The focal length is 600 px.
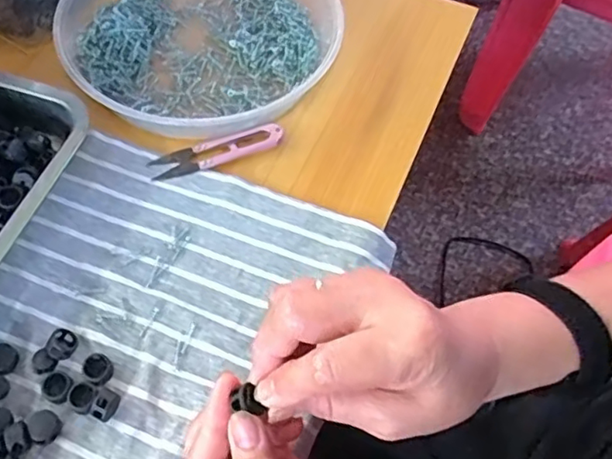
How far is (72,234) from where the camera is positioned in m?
0.400

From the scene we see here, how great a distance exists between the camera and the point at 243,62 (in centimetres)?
48.4

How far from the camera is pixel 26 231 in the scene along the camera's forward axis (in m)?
0.397

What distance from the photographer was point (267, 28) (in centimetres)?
50.3

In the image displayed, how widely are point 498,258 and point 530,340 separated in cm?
74.4

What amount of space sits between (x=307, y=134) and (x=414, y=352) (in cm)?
24.1

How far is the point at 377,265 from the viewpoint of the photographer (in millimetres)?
413

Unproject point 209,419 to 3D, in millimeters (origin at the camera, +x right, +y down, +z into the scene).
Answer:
(-49, 94, 301)

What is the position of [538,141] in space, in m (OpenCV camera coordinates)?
(0.445, -0.172, 1.185)

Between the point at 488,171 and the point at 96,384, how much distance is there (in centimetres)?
92.1

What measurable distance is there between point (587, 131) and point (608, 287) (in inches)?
37.55

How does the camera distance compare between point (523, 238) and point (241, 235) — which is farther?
point (523, 238)

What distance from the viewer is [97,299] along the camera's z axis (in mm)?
380

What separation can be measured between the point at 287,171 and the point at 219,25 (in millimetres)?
158

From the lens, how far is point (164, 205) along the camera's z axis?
41.8 centimetres

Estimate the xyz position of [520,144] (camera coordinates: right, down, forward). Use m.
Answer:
(0.406, -0.165, 1.173)

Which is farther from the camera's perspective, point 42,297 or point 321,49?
point 321,49

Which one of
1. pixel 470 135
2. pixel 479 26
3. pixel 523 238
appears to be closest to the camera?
pixel 523 238

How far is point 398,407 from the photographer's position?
0.285m

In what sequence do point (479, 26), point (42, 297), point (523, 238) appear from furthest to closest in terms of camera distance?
point (479, 26) > point (523, 238) > point (42, 297)

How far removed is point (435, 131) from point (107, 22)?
802mm

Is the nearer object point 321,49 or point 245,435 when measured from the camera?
point 245,435

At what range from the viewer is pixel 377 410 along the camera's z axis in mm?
286
